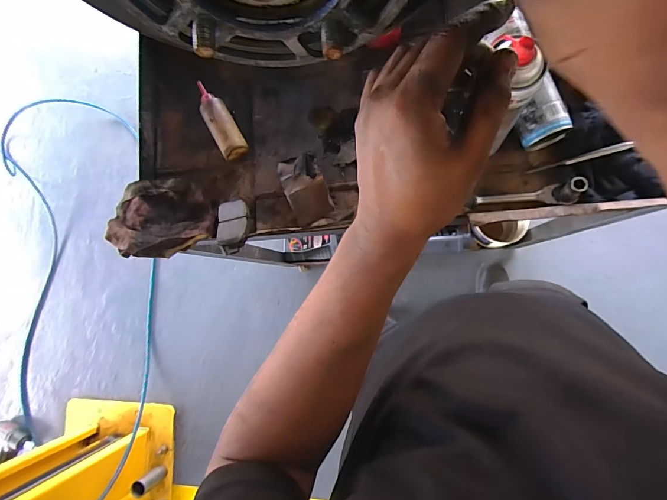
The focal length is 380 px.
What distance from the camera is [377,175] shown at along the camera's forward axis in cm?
22.5

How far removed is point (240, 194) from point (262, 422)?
0.439m

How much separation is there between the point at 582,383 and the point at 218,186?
23.16 inches

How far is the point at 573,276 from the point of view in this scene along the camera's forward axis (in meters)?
1.240

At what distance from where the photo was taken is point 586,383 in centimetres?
23.6

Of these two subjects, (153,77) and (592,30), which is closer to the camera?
(592,30)

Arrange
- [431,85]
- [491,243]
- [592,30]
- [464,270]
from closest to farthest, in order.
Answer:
[592,30] < [431,85] < [491,243] < [464,270]

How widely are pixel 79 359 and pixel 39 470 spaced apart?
41.2 centimetres

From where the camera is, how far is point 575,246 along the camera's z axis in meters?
1.203

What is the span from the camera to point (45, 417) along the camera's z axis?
59.78 inches

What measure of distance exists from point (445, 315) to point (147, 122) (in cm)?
57.2

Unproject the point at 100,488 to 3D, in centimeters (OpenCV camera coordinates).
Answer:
(-73.5, 75.2, 121.6)

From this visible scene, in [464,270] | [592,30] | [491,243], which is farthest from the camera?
[464,270]

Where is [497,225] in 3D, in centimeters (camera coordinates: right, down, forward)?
(61.0, -9.1, 136.7)

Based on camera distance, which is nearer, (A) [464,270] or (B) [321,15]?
(B) [321,15]

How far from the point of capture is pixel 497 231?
1.374 metres

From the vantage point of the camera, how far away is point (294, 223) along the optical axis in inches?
24.13

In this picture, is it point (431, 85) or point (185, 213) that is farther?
point (185, 213)

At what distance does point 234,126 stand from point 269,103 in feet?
0.265

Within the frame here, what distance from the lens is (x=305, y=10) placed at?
0.215m

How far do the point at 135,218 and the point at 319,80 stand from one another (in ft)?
1.249

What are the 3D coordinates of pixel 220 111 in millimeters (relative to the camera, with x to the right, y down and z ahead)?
(-185, -227, 622)

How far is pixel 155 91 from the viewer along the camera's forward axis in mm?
637
